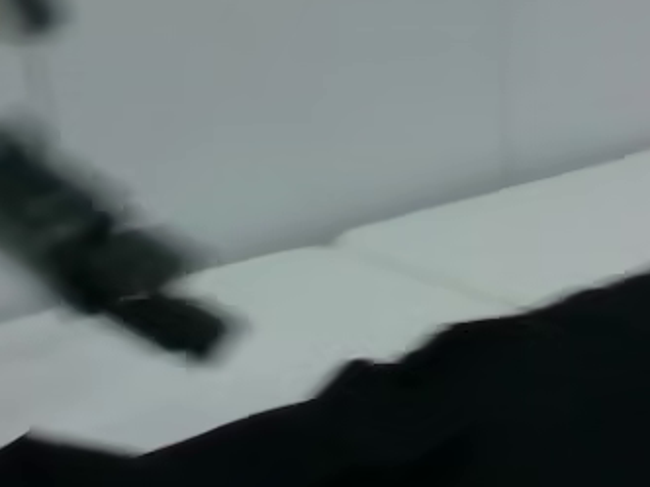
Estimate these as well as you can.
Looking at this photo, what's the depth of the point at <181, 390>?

64.5 cm.

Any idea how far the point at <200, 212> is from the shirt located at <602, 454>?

approx 42.4 cm

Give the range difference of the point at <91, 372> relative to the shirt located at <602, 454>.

Estimated 16.9 cm.

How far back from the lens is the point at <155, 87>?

It's about 82.9 cm away.

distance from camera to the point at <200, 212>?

I'd estimate 86.9 cm.

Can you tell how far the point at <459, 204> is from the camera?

It's about 95.0 cm away.

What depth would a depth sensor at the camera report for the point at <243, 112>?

Its depth is about 86.7 cm.

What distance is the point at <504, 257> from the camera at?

The camera is 80.6 cm from the point at <504, 257>.

